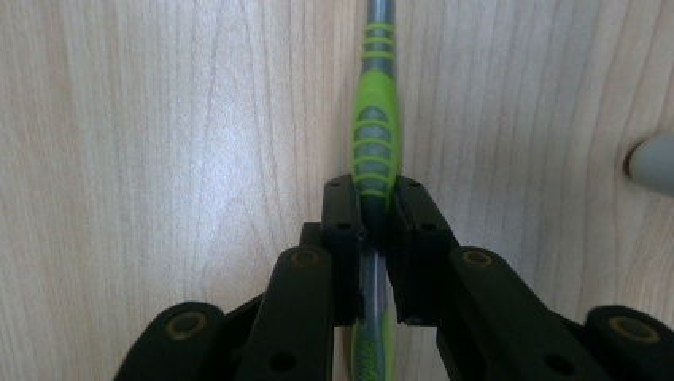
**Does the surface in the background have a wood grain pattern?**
Yes, it does.

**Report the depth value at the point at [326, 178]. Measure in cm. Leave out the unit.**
10.6

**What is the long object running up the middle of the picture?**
A green and grey toothbrush

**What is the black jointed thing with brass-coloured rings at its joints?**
A robot gripper

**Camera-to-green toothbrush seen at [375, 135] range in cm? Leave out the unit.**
7.6

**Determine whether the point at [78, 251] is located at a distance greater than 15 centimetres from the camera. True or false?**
False

